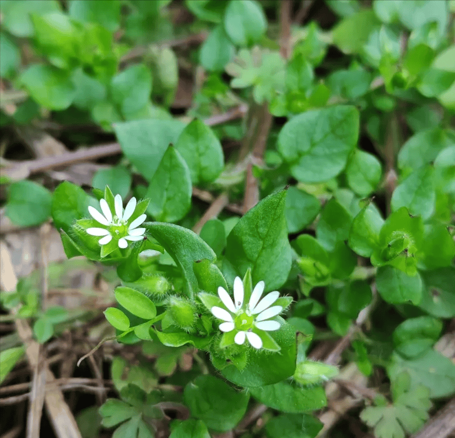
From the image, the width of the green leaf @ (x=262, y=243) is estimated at 0.010 m.
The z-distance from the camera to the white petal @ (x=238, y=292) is 0.104 m.
